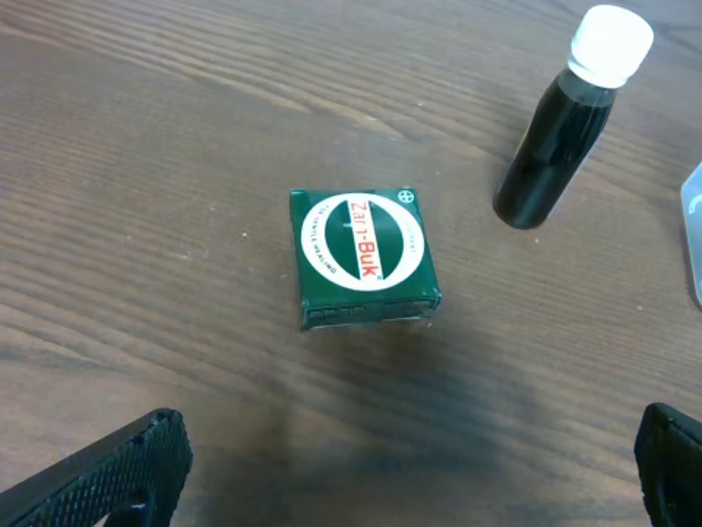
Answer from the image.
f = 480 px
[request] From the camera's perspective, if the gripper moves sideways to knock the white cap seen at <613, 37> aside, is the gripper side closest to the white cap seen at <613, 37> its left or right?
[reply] right
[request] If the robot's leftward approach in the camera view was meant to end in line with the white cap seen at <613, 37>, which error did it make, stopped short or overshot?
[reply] overshot
